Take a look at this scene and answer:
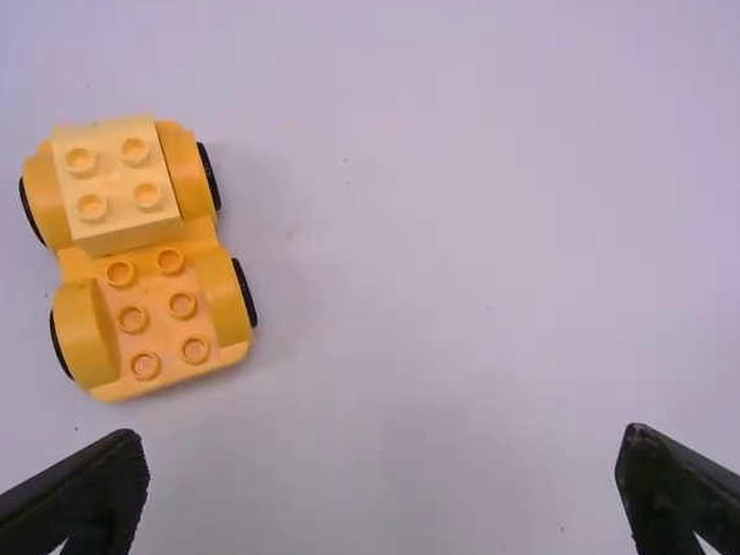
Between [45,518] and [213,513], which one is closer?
[45,518]

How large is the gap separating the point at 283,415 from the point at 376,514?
50 millimetres

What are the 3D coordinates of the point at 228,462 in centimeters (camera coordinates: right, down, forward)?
(-5.0, 6.6, 17.4)

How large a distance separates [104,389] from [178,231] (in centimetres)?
5.5

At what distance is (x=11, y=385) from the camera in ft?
0.545

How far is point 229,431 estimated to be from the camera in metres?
0.177

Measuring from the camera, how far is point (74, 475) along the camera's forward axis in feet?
0.246

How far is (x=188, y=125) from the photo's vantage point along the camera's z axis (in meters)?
0.206

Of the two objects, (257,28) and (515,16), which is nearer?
(257,28)

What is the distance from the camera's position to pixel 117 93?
0.203 m

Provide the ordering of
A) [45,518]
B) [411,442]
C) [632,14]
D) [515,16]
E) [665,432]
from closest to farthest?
[45,518] < [411,442] < [665,432] < [515,16] < [632,14]

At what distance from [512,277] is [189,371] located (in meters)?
0.140

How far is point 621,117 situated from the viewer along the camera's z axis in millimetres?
263

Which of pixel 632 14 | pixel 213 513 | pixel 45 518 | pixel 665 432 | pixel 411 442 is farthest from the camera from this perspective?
pixel 632 14

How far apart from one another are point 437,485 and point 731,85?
0.972 feet

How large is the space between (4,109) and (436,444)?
213mm

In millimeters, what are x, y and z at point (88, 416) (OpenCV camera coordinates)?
(-96, 48, 168)

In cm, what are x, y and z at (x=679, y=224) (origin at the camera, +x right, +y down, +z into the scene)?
(16.2, -2.7, 25.2)

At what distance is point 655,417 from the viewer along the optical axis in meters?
0.217

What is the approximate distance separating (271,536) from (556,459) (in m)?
0.117

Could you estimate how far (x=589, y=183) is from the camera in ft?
0.805

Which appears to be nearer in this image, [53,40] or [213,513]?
[213,513]

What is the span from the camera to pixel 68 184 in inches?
5.89
